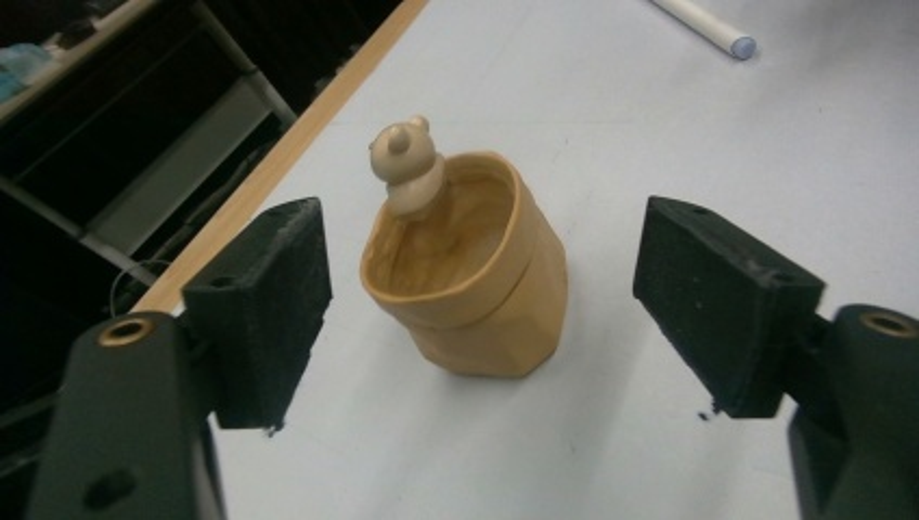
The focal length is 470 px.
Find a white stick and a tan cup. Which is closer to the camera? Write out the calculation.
White stick: pixel (722, 35), depth ≈ 28.6 cm
Tan cup: pixel (484, 323), depth ≈ 17.7 cm
Depths: 17.7 < 28.6
Answer: tan cup
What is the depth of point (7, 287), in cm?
123.4
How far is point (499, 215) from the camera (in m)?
0.218
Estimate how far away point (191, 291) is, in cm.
7.3
